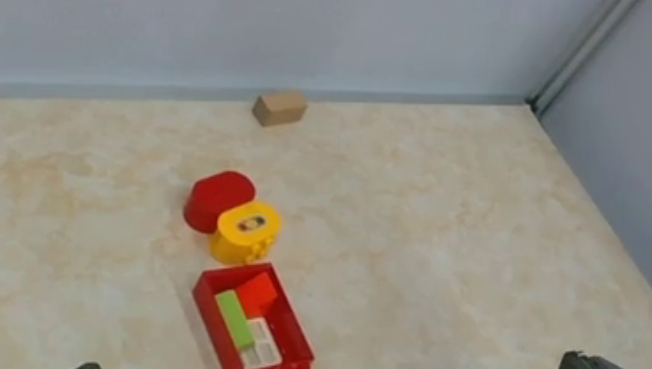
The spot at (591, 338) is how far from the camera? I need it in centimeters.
80.9 cm
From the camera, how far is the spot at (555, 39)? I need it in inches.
40.5 in
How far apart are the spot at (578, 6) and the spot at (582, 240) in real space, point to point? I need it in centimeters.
30.4 cm
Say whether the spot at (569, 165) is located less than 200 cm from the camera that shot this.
yes
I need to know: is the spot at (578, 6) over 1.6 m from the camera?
no
